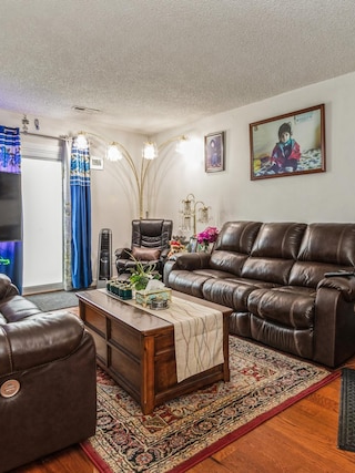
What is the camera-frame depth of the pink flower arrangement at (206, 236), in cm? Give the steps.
Edges: (196, 235), (218, 235)
Actual size parallel to the image plane ≈ 27.8 cm
Size in pixels = 218 - 196 = 22 px
Focal length ≈ 340 px
Depth = focal length × actual size / size in pixels = 340 × 27.8 / 22 = 429.6 cm
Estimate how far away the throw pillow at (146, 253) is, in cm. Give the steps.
Edges: (131, 253), (160, 255)
Actual size parallel to the image plane ≈ 38.3 cm
Size in pixels = √((160 - 131)² + (255 - 253)²) = 29 px
Depth = focal length × actual size / size in pixels = 340 × 38.3 / 29 = 449.0 cm
